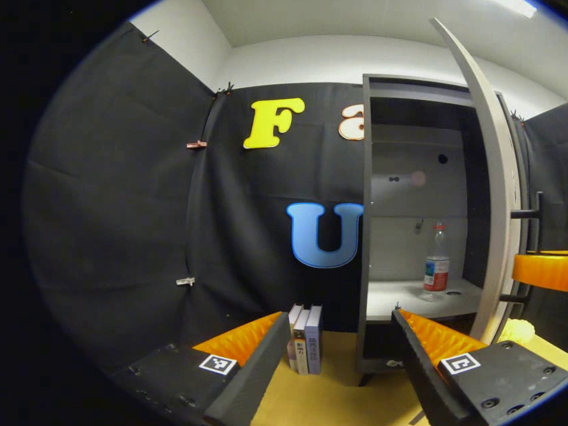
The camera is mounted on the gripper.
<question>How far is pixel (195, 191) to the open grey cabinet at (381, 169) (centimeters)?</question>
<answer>83 cm</answer>
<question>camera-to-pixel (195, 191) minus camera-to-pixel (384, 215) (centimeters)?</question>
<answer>35 cm</answer>
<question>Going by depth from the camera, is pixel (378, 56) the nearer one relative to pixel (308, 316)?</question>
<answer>no</answer>
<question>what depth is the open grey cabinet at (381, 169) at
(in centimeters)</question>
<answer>64 cm</answer>
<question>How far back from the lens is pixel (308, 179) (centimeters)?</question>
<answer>91 cm</answer>
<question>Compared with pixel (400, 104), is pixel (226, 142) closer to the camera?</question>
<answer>no</answer>
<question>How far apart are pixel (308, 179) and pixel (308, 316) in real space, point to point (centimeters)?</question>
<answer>62 cm</answer>
